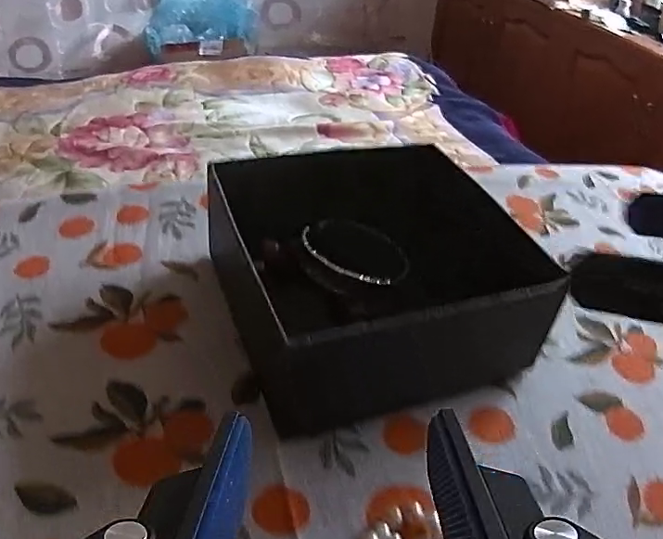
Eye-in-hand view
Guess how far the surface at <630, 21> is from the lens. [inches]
60.9 inches

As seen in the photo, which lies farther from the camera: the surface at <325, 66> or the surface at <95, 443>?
The surface at <325, 66>

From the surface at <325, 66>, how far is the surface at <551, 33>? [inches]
31.3 inches

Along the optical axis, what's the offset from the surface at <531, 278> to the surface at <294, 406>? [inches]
-1.6 inches

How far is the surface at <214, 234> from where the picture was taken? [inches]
10.9 inches

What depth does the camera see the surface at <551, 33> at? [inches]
64.6 inches

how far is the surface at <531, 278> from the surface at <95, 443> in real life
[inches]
7.8 inches

